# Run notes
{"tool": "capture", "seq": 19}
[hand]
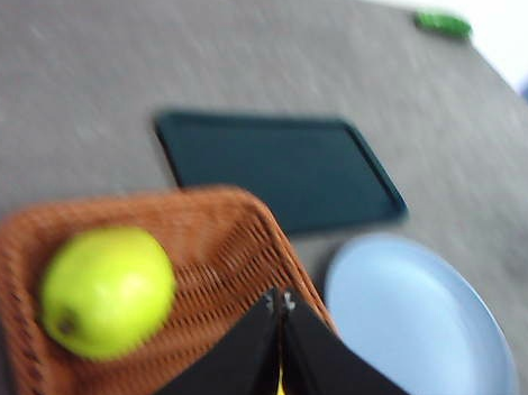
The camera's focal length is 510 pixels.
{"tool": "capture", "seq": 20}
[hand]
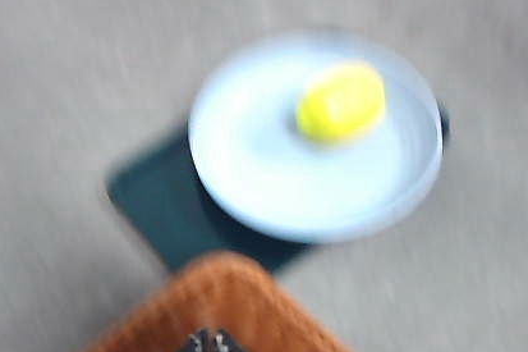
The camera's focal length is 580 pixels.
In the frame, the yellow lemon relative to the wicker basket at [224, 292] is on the right.
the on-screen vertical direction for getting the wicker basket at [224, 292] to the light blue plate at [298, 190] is up
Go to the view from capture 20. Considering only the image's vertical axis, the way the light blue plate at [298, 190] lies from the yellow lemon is down.
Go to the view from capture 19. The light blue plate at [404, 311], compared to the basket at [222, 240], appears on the right side in the image.
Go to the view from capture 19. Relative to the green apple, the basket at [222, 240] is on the right in the image.
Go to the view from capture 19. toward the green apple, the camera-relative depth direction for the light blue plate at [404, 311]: closer
